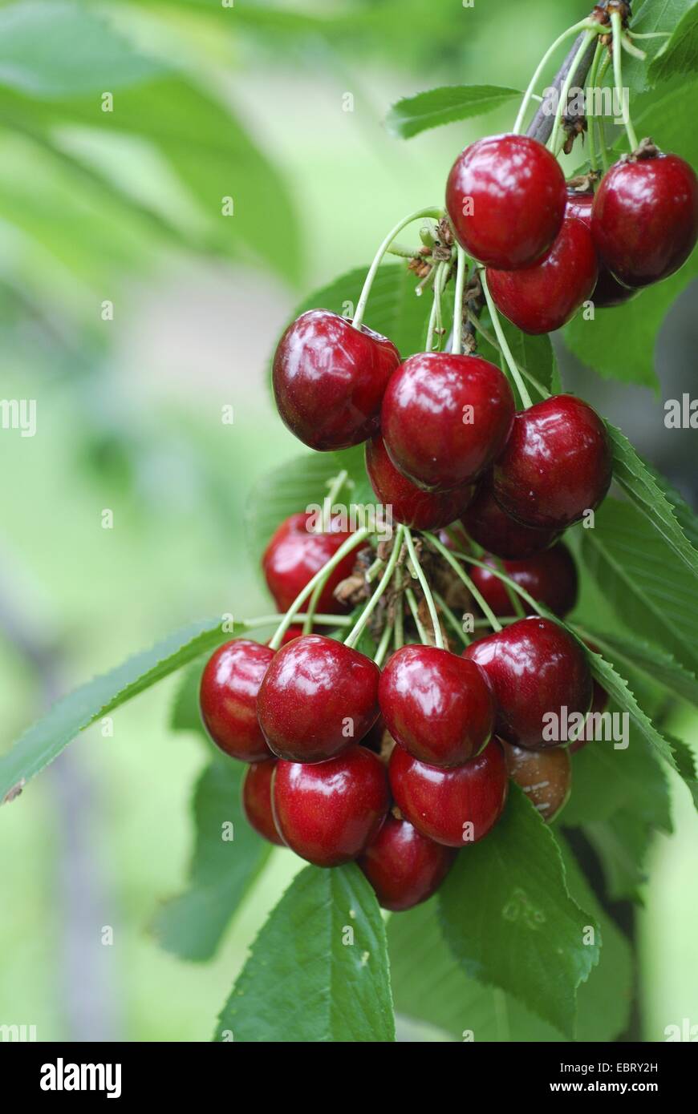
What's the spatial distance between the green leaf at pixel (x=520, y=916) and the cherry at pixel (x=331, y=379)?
Roughly 0.110 m.

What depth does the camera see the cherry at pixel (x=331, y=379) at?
Roughly 0.282 m.

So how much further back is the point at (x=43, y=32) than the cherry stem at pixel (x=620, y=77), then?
Roughly 0.096 m.

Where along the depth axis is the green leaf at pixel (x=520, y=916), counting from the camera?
Roughly 0.311 m.

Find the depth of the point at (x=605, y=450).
Roughly 0.287 m.

